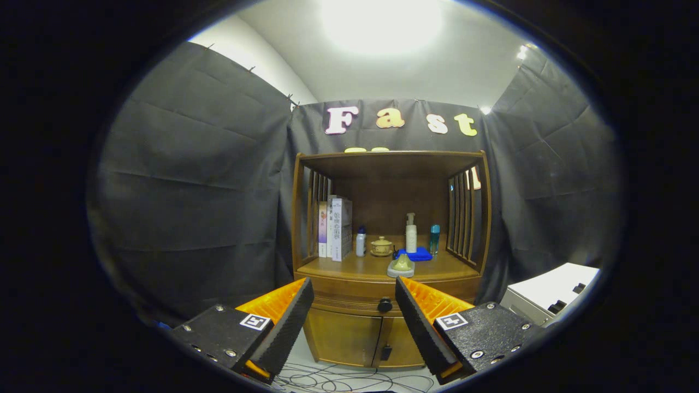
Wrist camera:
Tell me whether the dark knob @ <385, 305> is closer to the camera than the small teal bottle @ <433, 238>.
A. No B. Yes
B
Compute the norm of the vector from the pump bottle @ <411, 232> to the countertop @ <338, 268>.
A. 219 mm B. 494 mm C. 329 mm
C
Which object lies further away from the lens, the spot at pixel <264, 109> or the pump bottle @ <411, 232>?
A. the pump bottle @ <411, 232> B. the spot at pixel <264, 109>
B
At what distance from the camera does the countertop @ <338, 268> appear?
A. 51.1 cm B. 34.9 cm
A
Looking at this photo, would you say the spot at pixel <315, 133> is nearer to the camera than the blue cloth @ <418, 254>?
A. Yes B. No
B
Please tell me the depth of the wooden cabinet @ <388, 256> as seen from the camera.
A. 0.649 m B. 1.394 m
A
